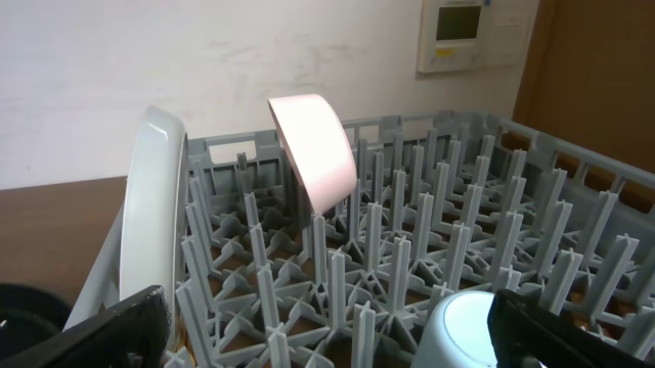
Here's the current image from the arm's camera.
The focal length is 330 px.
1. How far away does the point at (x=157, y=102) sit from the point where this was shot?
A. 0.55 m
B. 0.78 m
A
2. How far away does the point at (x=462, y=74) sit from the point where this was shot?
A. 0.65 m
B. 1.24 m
A
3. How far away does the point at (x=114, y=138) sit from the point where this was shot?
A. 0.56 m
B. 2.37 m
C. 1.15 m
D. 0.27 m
A
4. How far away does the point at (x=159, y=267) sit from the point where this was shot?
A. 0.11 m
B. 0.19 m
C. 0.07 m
B
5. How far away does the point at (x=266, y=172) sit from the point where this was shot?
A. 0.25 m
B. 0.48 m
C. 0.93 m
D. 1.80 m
B
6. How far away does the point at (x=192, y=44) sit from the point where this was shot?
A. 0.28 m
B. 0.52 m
B
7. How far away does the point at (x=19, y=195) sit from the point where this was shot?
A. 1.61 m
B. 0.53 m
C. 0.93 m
B
